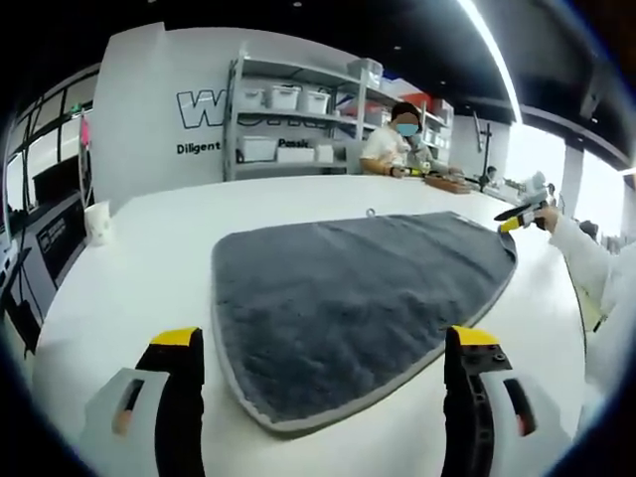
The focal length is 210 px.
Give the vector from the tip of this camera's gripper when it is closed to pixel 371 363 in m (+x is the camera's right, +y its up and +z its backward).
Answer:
(0.044, -0.054, -0.027)

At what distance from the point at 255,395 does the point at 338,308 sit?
4.72 inches

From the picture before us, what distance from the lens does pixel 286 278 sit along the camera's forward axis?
0.248 m

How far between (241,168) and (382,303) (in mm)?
1995

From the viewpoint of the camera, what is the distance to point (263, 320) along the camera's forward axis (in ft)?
0.601

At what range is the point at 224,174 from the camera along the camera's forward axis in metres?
2.268

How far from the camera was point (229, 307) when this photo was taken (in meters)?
0.191

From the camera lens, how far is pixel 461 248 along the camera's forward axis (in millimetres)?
367

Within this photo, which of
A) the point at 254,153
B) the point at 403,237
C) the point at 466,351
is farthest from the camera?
the point at 254,153

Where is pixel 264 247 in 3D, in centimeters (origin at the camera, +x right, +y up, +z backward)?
(-8.7, -1.4, -31.4)

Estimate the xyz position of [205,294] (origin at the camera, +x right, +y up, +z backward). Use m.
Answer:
(-0.138, -0.066, -0.217)

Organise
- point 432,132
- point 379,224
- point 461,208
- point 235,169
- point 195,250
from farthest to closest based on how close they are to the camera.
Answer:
point 432,132, point 235,169, point 461,208, point 379,224, point 195,250

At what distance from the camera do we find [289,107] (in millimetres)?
1802

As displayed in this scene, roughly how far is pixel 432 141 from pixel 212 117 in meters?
3.856

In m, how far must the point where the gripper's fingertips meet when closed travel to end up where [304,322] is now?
0.071

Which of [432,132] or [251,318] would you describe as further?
[432,132]

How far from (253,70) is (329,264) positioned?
2.465 metres

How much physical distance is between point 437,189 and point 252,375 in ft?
4.461

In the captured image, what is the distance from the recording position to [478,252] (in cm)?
35.4

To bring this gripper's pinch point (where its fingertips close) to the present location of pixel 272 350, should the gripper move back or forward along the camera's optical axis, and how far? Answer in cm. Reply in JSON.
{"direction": "forward", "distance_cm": 3.1}

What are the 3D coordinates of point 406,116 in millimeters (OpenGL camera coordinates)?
(683, 975, -1390)

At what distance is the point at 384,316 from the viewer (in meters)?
0.201

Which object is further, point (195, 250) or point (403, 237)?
point (403, 237)

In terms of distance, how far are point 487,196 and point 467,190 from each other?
39.2 centimetres

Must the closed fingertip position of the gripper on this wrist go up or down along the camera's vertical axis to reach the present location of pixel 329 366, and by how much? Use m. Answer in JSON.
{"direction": "down", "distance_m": 0.052}

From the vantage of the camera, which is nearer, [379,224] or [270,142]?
[379,224]

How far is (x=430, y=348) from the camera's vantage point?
0.538 ft
